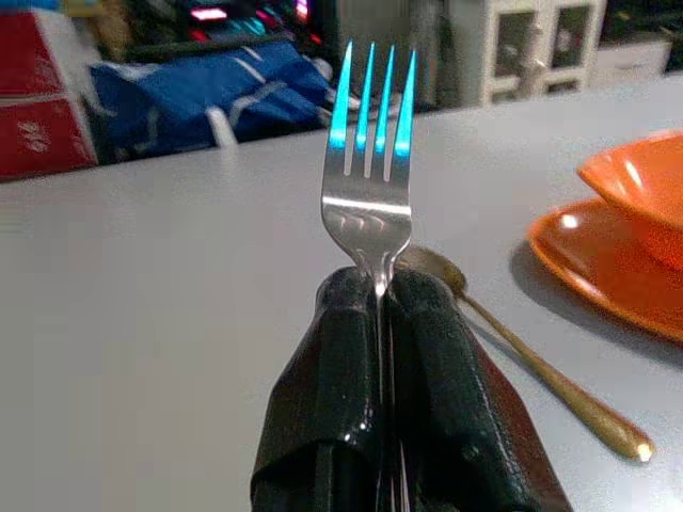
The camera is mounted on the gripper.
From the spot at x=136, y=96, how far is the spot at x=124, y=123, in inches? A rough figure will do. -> 2 in
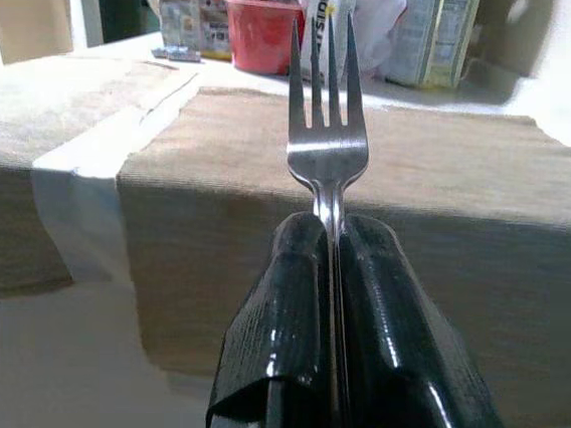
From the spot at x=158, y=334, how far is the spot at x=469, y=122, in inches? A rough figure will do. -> 13 in
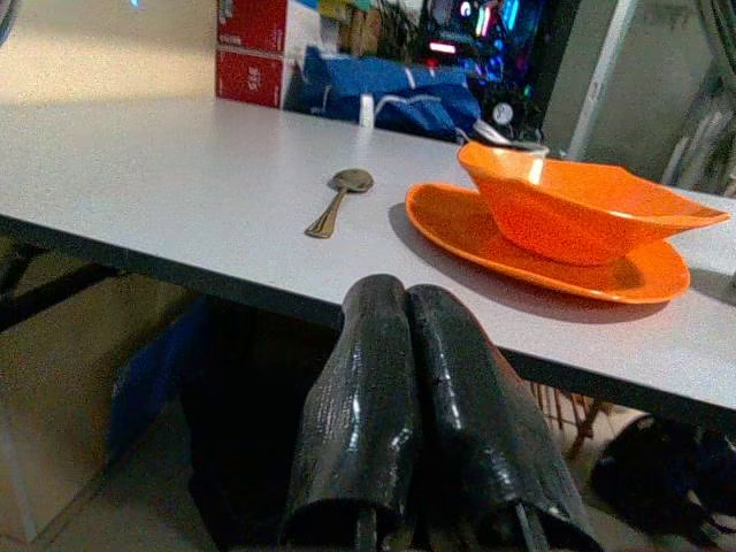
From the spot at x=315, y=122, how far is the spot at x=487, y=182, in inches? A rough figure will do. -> 23 in
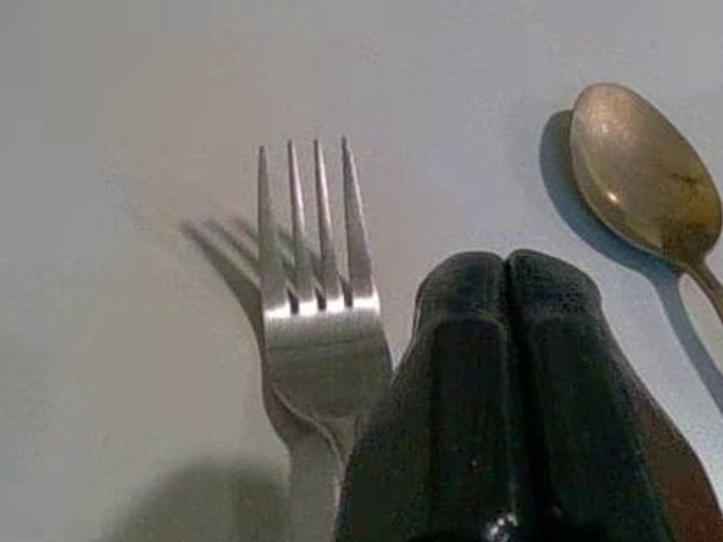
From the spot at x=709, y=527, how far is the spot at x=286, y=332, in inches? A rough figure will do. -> 4 in
